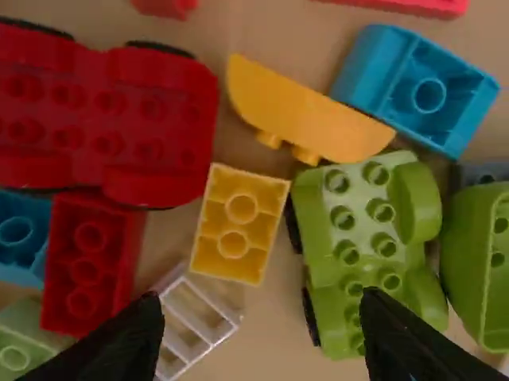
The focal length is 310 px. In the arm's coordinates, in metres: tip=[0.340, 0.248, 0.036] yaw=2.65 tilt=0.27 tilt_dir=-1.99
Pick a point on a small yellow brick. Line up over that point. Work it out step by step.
Small yellow brick: pixel (240, 224)
Where the gripper would land: (264, 259)
Error right in the picture: about -0.009 m
Error up in the picture: about 0.015 m
Picture right, in the arm's axes = (cos(yaw), sin(yaw)) = (cos(2.65), sin(2.65)) = (-0.882, 0.472)
Picture up, in the arm's axes = (-sin(yaw), cos(yaw)) = (-0.472, -0.882)
Move = error right * picture right + error up * picture up = -0.009 * (-0.882, 0.472) + 0.015 * (-0.472, -0.882) = (0.001, -0.017) m
New position = tip + move = (0.340, 0.248) + (0.001, -0.017) = (0.341, 0.231) m
Distance to move = sqrt(0.001^2 + (-0.017)^2) = 0.017 m
Lined up to begin with (within 0.02 m)? 0.017 < 0.02, so yes
